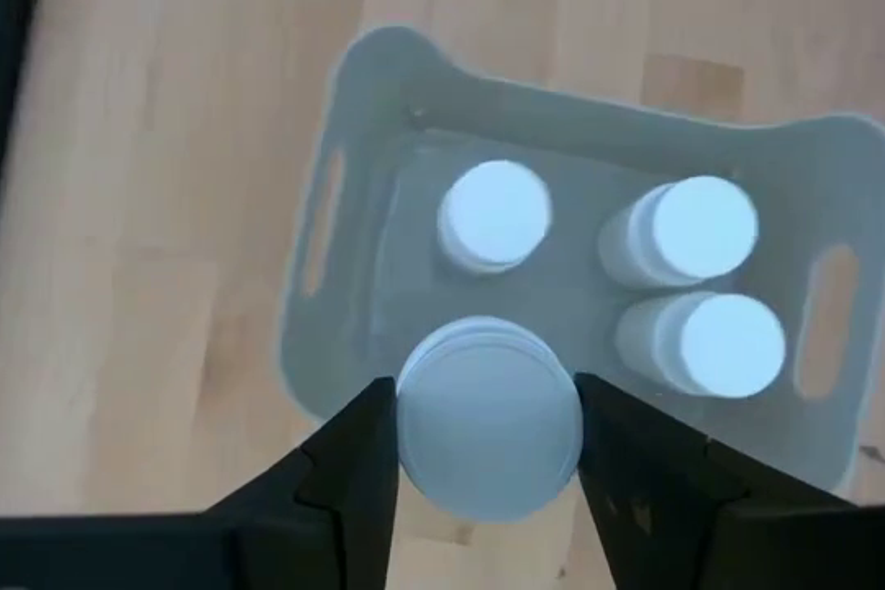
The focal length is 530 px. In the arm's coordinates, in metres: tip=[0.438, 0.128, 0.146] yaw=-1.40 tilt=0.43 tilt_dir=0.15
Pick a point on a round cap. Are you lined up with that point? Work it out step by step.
Round cap: at (487, 394)
Spot straight below the gripper: (479, 392)
Error right in the picture: about 0.001 m
Error up in the picture: about 0.000 m
Picture right, in the arm's axes = (cos(yaw), sin(yaw)) = (cos(-1.40), sin(-1.40)) = (0.170, -0.985)
Picture up, in the arm's axes = (-sin(yaw), cos(yaw)) = (0.985, 0.170)
Move = error right * picture right + error up * picture up = 0.001 * (0.170, -0.985) + 0.000 * (0.985, 0.170) = (0.000, -0.001) m
New position = tip + move = (0.438, 0.128) + (0.000, -0.001) = (0.438, 0.127) m
Length of the move = sqrt(0.000^2 + (-0.001)^2) = 0.001 m
Lined up (within 0.02 m)? 0.001 < 0.02, so yes
